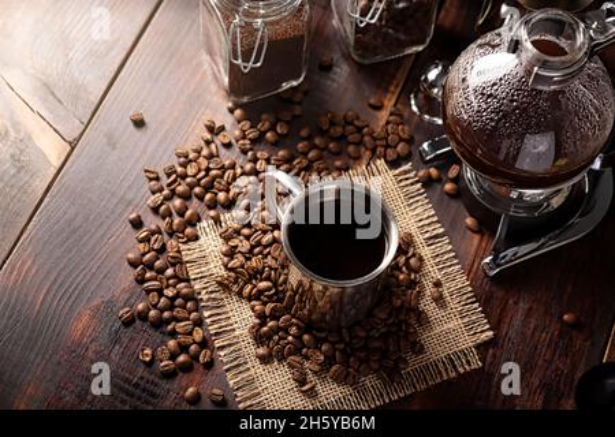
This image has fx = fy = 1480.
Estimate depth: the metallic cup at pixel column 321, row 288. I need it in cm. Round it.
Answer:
Approximately 99 cm.
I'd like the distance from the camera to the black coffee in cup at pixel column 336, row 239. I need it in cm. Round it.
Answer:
It's roughly 100 cm from the lens.
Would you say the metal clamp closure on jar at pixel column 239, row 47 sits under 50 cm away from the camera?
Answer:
nope
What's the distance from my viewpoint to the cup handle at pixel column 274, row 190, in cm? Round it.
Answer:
That's 109 cm.
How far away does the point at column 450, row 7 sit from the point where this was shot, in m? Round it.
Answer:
Maybe 1.17 m.
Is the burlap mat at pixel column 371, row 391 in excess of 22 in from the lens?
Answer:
yep
